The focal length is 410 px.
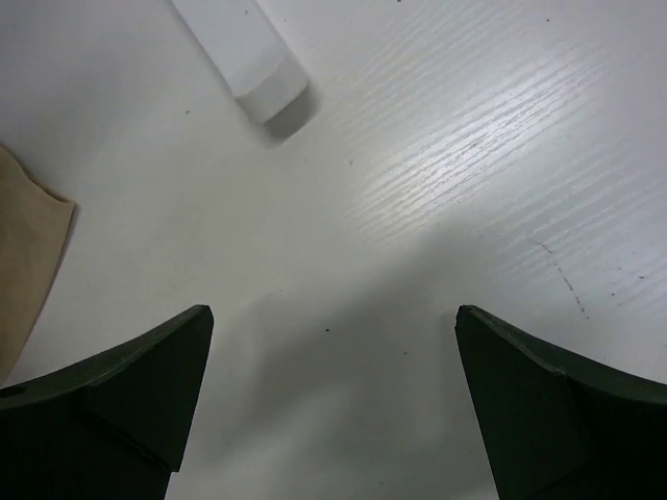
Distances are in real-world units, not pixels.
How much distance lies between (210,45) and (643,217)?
0.185 m

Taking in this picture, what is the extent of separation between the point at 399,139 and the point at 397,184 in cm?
1.9

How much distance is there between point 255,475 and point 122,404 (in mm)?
136

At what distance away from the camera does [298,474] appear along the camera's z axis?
0.636ft

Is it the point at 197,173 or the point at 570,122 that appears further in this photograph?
the point at 197,173

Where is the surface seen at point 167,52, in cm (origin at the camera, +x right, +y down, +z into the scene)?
(-8.4, -9.8, 19.5)

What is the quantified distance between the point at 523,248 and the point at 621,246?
3.5cm

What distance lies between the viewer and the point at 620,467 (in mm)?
64

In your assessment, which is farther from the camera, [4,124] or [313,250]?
[4,124]

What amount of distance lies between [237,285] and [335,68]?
0.108 metres

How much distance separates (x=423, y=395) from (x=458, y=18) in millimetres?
158

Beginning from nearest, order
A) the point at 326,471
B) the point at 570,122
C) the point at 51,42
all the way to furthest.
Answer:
the point at 570,122
the point at 326,471
the point at 51,42

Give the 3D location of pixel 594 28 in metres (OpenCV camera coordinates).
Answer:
(0.096, -0.086, 0.153)

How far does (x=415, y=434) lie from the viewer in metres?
0.180

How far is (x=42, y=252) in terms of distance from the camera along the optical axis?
21.8cm

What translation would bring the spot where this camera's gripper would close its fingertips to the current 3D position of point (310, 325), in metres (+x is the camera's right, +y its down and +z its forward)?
(-0.011, 0.011, 0.039)

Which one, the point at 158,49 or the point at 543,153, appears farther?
the point at 158,49

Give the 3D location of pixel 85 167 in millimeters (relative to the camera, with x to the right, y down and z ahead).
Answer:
(-132, -46, 211)

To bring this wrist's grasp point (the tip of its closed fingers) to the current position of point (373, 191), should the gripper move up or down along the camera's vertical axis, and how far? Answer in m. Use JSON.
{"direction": "up", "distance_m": 0.049}

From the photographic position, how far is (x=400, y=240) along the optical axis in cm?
17.5

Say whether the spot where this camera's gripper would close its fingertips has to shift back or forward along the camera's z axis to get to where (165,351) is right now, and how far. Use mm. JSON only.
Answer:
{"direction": "back", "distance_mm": 41}

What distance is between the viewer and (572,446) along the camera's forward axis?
3.02 inches

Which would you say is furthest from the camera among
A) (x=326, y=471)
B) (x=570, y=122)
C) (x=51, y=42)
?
(x=51, y=42)

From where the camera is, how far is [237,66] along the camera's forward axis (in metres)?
0.166

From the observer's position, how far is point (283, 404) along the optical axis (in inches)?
7.60

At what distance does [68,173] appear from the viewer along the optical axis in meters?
0.214

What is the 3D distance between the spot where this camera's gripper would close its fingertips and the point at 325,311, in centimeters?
3.7
